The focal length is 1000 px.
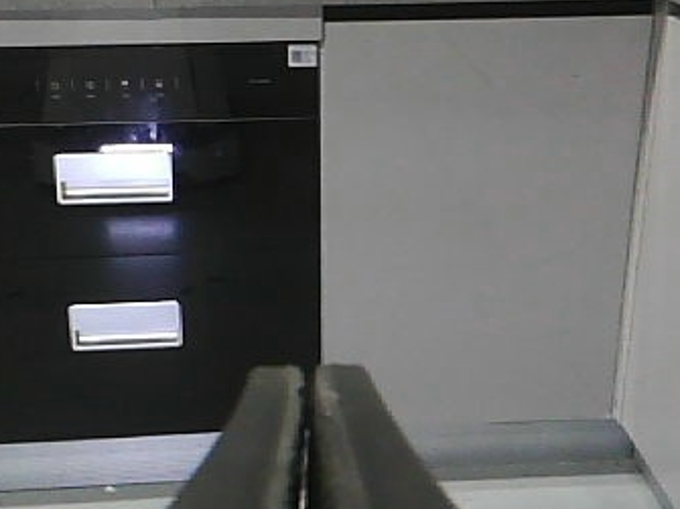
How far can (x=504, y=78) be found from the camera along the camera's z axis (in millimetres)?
1402

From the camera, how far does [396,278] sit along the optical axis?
4.992ft

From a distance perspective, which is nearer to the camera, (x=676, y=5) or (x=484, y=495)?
(x=676, y=5)

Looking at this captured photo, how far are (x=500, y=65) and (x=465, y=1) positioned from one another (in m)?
0.107

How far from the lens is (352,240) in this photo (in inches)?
58.56

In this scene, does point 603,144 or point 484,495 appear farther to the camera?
point 484,495

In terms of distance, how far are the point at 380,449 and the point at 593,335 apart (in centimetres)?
155.1

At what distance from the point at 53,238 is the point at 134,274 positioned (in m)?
0.128

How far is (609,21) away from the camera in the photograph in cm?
138.0

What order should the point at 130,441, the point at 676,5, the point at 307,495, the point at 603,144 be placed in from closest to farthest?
the point at 307,495 → the point at 676,5 → the point at 603,144 → the point at 130,441

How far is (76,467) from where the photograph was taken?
1617 millimetres

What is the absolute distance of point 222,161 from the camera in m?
1.422

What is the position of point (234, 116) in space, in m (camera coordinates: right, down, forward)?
(-0.147, -0.193, 1.395)

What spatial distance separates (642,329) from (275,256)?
1.811 feet

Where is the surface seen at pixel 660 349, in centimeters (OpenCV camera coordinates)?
(45.0, 13.3, 144.8)

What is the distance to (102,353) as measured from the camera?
5.025 feet

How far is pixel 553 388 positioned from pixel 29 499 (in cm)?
84.8

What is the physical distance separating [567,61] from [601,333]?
1.462 ft

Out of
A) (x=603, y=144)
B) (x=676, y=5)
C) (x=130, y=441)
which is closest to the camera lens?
(x=676, y=5)

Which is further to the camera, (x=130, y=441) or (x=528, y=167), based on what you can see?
(x=130, y=441)

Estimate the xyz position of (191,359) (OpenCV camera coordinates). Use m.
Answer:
(-0.227, 0.162, 1.551)

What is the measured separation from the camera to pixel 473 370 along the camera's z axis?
1.602 metres

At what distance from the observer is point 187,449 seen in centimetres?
162.2
